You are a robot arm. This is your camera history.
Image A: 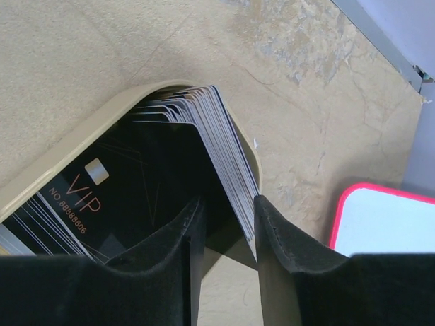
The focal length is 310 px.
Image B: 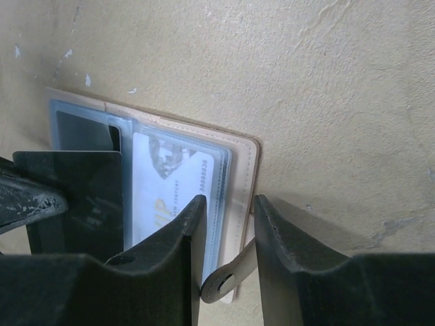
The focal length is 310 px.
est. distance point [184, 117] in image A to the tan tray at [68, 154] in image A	0.055 meters
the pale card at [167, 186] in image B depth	0.177 meters
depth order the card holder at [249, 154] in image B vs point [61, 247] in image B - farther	point [61, 247] in image B
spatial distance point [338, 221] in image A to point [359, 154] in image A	0.087 meters
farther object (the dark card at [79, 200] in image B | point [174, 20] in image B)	the dark card at [79, 200] in image B
